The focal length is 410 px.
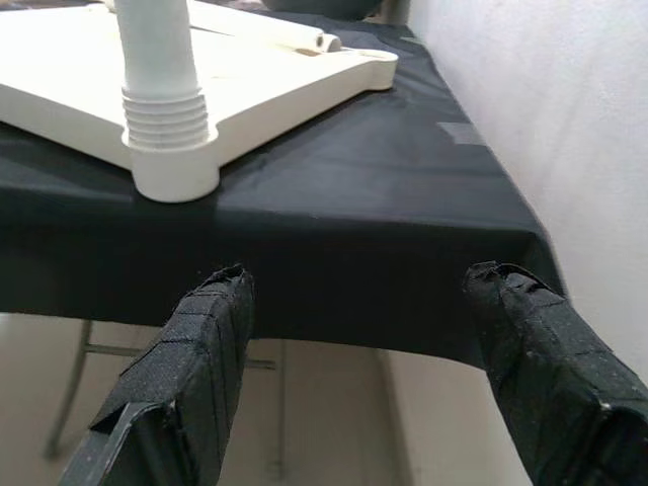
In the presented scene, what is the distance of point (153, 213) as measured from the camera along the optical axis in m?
0.272

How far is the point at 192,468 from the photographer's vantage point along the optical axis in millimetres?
66

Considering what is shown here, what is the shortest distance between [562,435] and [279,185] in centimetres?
25.5

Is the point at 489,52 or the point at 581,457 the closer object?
the point at 581,457

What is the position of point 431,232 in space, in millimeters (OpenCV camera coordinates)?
(75, -5, 280)

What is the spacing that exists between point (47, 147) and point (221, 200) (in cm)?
16.0

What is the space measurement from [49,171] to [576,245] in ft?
1.403

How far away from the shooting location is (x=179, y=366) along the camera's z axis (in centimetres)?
6.6

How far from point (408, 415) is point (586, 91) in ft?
2.191

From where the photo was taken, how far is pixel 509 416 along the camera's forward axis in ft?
0.273

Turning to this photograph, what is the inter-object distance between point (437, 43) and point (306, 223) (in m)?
0.572

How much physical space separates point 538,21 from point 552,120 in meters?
0.109

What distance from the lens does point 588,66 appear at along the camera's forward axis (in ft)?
1.129

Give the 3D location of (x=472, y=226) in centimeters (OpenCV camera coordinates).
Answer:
(10.3, -0.9, 28.1)

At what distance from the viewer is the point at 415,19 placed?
32.21 inches

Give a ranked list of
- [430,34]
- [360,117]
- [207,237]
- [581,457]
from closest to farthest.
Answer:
[581,457], [207,237], [360,117], [430,34]

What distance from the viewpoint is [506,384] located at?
84mm

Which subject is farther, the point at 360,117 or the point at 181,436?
the point at 360,117

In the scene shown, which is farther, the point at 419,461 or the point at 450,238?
the point at 419,461

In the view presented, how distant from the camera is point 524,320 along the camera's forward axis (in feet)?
0.253

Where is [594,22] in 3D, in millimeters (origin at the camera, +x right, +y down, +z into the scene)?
(226, -179, 338)

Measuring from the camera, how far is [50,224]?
0.277m

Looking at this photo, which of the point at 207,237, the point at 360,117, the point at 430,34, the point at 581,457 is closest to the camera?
the point at 581,457
